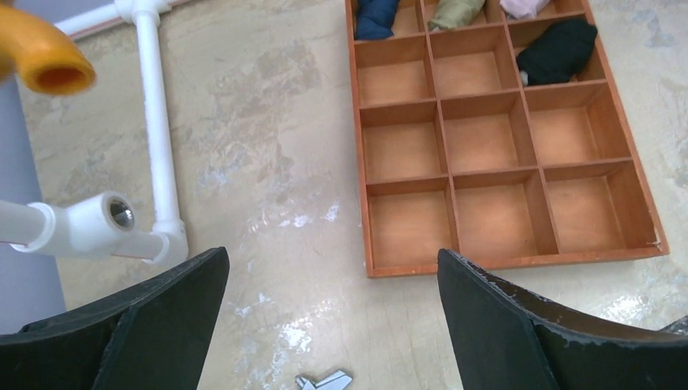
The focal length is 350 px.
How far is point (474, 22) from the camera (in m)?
0.427
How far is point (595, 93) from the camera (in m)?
0.360
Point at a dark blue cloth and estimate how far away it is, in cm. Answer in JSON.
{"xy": [373, 19], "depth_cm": 40.3}
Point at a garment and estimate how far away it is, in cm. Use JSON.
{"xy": [557, 54], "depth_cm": 35.4}
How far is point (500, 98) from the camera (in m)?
0.365
